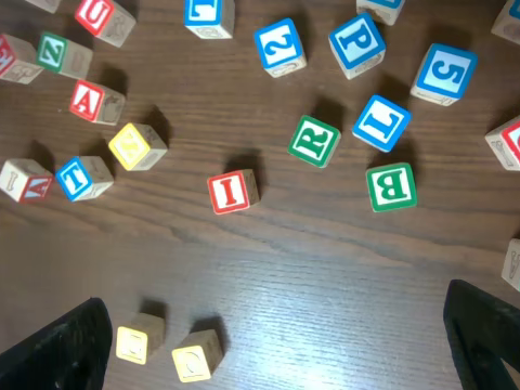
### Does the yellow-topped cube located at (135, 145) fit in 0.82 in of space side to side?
Nope

